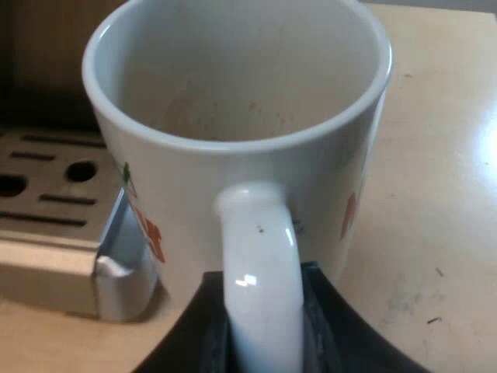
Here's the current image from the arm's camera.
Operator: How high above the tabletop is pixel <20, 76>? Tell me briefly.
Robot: Relative to the tabletop, the height of pixel <20, 76> is 82 mm.
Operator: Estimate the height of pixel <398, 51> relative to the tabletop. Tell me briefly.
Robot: Relative to the tabletop, the height of pixel <398, 51> is 0 mm.
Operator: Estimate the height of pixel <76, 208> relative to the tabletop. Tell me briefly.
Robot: Measured up from the tabletop, pixel <76, 208> is at 57 mm.
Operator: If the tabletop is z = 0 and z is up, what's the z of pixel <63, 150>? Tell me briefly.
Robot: Relative to the tabletop, the height of pixel <63, 150> is 56 mm.
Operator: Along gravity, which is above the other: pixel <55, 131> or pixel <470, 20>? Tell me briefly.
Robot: The one that's higher is pixel <55, 131>.
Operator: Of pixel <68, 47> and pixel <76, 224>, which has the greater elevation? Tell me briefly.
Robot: The one that's higher is pixel <68, 47>.
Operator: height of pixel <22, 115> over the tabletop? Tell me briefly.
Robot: Measured up from the tabletop, pixel <22, 115> is at 56 mm.
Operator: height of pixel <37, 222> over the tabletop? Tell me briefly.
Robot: Measured up from the tabletop, pixel <37, 222> is at 57 mm.
